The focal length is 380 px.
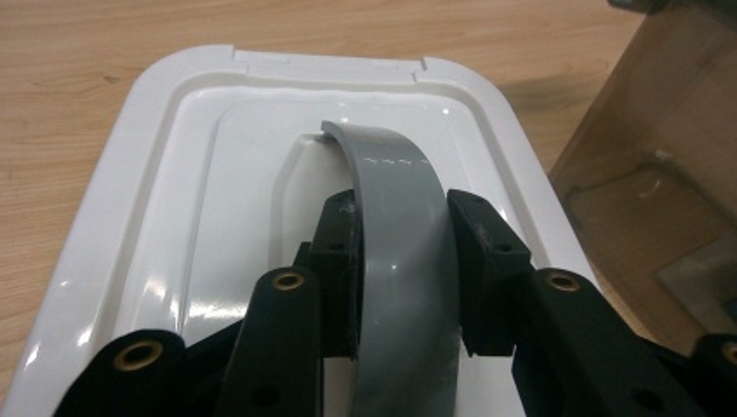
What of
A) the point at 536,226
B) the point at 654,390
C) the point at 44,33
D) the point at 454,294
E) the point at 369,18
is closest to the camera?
the point at 654,390

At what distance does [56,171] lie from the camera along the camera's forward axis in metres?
0.192

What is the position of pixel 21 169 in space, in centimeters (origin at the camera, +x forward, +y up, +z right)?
(19.1, 2.0, -17.7)

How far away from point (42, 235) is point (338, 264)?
0.171 m

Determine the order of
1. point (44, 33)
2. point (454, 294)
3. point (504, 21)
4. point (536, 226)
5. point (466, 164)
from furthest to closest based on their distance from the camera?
1. point (504, 21)
2. point (44, 33)
3. point (466, 164)
4. point (536, 226)
5. point (454, 294)

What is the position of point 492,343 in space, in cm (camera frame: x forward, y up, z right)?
(8.0, -2.9, 2.6)

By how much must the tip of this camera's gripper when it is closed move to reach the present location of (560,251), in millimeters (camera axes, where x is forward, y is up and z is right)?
(47, -11, 72)

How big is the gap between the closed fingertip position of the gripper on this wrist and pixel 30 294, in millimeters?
160

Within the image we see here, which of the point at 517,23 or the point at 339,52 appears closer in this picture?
the point at 339,52

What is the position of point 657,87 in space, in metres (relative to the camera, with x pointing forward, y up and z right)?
(0.155, 0.050, 0.120)

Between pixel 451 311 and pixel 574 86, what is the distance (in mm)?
288

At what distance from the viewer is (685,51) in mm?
143

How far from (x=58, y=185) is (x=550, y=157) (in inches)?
11.18

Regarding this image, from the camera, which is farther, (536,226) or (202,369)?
(536,226)

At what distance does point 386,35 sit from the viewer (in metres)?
0.306

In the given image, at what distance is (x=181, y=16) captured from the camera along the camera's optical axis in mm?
284

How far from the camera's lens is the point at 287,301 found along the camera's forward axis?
0.065m

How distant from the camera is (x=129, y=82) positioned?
23.6cm

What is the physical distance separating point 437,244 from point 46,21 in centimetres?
32.4

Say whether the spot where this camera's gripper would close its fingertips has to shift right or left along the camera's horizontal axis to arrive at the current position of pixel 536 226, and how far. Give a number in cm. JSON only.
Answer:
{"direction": "right", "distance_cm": 6.4}

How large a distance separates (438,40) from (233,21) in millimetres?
164

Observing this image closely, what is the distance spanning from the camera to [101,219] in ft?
0.408

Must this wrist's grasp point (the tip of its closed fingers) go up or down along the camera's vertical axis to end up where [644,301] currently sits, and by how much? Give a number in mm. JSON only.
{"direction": "down", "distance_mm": 40}

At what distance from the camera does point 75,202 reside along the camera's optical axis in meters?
0.184

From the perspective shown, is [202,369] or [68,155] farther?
[68,155]

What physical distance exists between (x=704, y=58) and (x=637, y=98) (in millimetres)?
27

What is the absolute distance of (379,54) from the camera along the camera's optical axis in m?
0.289
